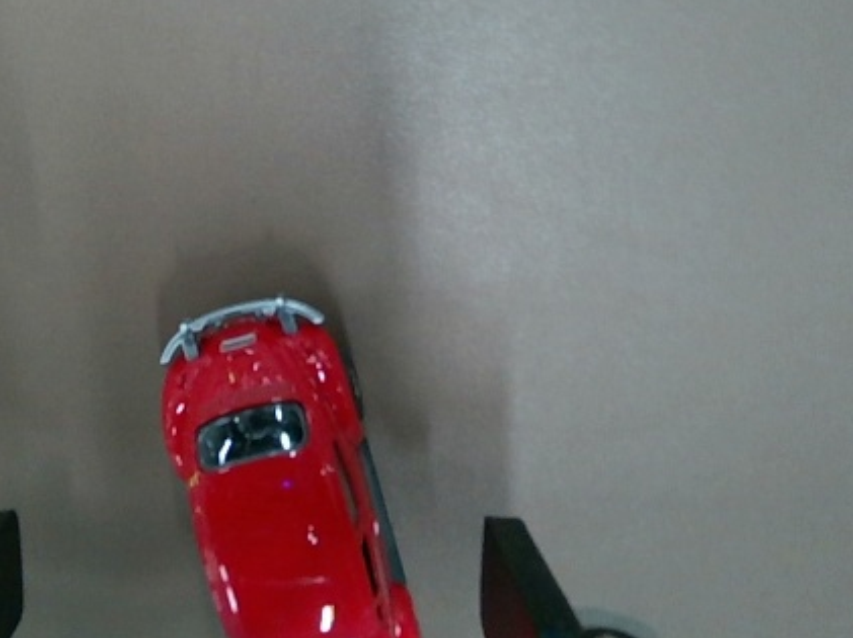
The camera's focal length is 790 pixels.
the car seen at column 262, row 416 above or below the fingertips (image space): above
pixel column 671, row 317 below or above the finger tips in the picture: above
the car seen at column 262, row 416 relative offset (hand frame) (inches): 0.0 right, 1.0 up, 0.1 forward
